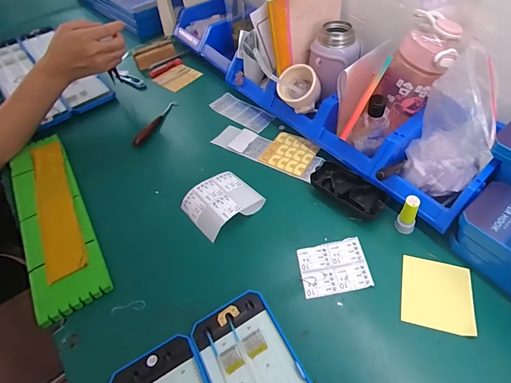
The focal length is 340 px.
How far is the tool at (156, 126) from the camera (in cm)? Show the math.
Opposite edges: (133, 146), (176, 102)
Physical span parallel to the image plane ≈ 11.4 cm
Apparent span = sqrt((176 - 133)^2 + (146 - 102)^2) = 62 px
Depth = focal length * physical span / apparent span = 340 * 11.4 / 62 = 62.5 cm
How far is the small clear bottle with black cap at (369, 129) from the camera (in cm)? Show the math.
Opposite edges: (386, 98), (358, 151)
Physical span parallel to the image plane ≈ 8.6 cm
Apparent span = sqrt((386 - 358)^2 + (151 - 98)^2) = 60 px
Depth = focal length * physical span / apparent span = 340 * 8.6 / 60 = 48.7 cm
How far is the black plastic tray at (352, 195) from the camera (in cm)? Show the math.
Opposite edges: (316, 168), (380, 210)
Physical span parallel to the image plane ≈ 11.0 cm
Apparent span = sqrt((380 - 316)^2 + (210 - 168)^2) = 77 px
Depth = focal length * physical span / apparent span = 340 * 11.0 / 77 = 48.6 cm
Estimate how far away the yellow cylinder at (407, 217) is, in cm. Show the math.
Opposite edges: (412, 195), (402, 234)
Physical span parallel to the image plane ≈ 5.2 cm
Apparent span = sqrt((412 - 402)^2 + (234 - 195)^2) = 40 px
Depth = focal length * physical span / apparent span = 340 * 5.2 / 40 = 44.2 cm
